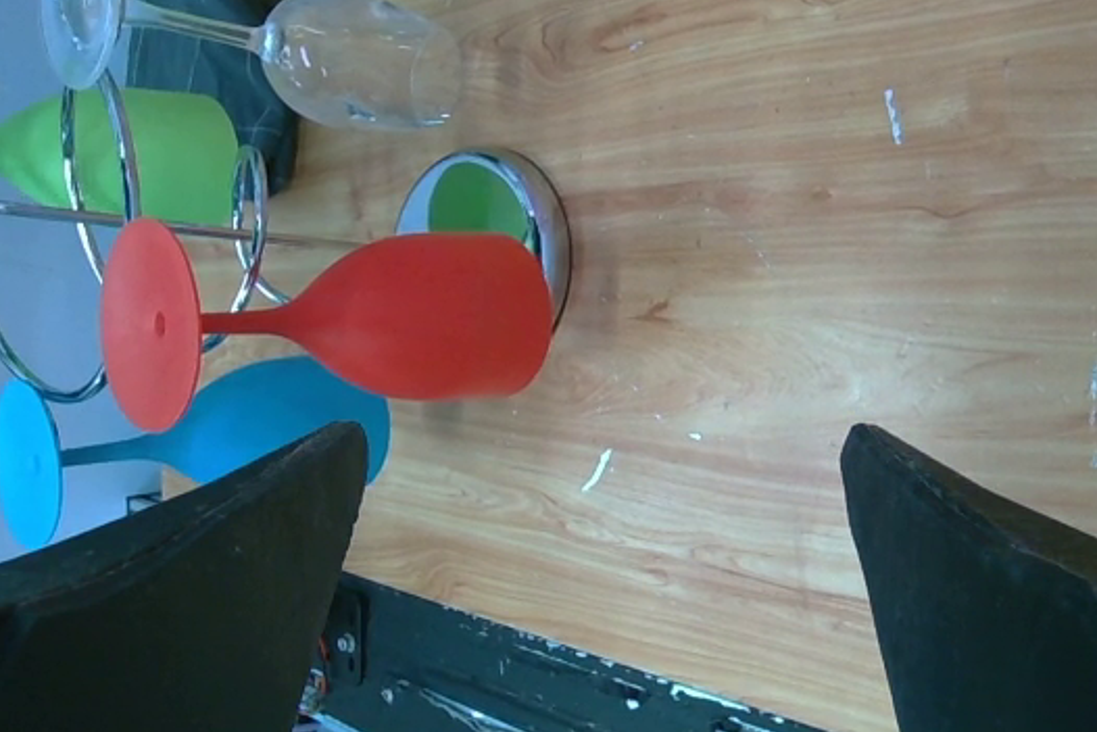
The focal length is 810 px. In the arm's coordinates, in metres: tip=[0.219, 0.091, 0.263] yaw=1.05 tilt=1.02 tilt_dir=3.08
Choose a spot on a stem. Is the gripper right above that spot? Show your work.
Stem: at (138, 15)
Going straight down, the gripper lands at: (959, 386)
Error right in the image ≈ -0.261 m
Error up in the image ≈ 0.152 m
Image right, in the arm's axes = (cos(yaw), sin(yaw)) = (cos(1.05), sin(1.05)) = (0.498, 0.867)
Image up, in the arm's axes = (-sin(yaw), cos(yaw)) = (-0.867, 0.498)
Move = error right · image right + error up · image up = -0.261 · (0.498, 0.867) + 0.152 · (-0.867, 0.498) = (-0.262, -0.151) m
Target = tip + move = (0.219, 0.091) + (-0.262, -0.151) = (-0.043, -0.060) m
Length of the move = √((-0.262)² + (-0.151)²) = 0.302 m
Lined up (within 0.02 m)? 0.302 ≥ 0.02, so no
